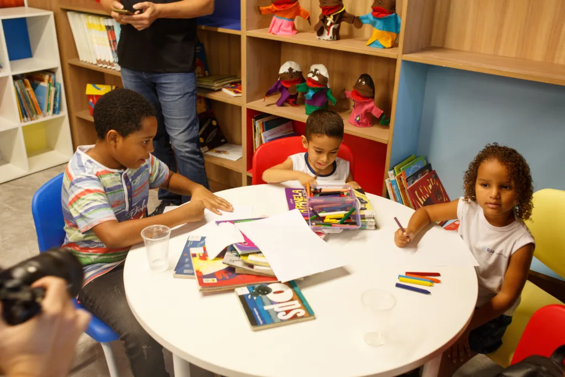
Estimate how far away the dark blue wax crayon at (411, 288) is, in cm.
123.5
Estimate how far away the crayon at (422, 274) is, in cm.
129.5
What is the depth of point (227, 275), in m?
1.220
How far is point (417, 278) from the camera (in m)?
1.271
